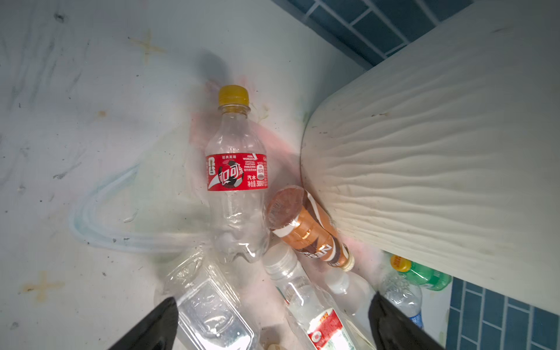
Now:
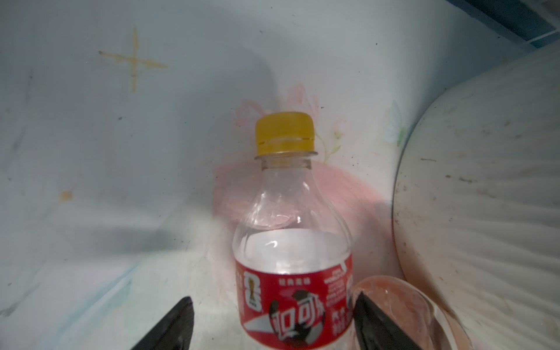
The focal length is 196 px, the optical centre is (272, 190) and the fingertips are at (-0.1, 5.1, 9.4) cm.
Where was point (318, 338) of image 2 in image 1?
[240, 185]
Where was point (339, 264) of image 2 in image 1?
[251, 153]
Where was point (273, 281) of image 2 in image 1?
[219, 157]
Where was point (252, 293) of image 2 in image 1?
[211, 167]
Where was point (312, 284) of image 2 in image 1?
[237, 158]
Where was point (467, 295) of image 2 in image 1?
[327, 193]
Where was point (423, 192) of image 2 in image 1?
[311, 144]
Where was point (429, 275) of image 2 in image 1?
[315, 191]
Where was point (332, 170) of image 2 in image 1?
[262, 128]
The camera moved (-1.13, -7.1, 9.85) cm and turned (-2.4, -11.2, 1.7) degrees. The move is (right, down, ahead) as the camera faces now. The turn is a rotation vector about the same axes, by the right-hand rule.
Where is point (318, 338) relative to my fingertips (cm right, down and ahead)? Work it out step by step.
In image 1: (240, 185)
Lens distortion: small
With the camera's turn undone = (240, 185) rotated by (2.4, 11.2, -1.7) degrees = (278, 177)
Parallax in y = 177 - 338 = -161 px
Pixels from centre = 177 - 190 = -13 px
Depth = (focal length * move down - pixels from centre * move ahead) / parallax = (196 * (-7.1) - (-13) * 9.85) / (-161) = (-1391.6 - (-128.05)) / (-161) = -1263.55 / (-161) = 7.8 cm
Right of the camera ≈ 1.8 cm
Down from the camera ≈ 5.5 cm
From the fingertips = (right, down, depth) - fingertips = (1.8, 5.5, 7.8) - (-0.1, 5.1, 9.4) = (1.9, 0.4, -1.6) cm
Between the fingers? yes
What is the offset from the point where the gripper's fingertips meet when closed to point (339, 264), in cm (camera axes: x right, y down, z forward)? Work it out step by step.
In image 1: (251, 153)
Lens distortion: small, but non-square pixels can throw off triangulation
Depth ≈ 8.4 cm
Right of the camera ≈ 2.9 cm
Down from the camera ≈ 2.9 cm
From the fingertips = (right, down, depth) - fingertips = (2.9, 2.9, 8.4) - (-0.1, 5.1, 9.4) = (3.0, -2.2, -1.0) cm
Between the fingers? no
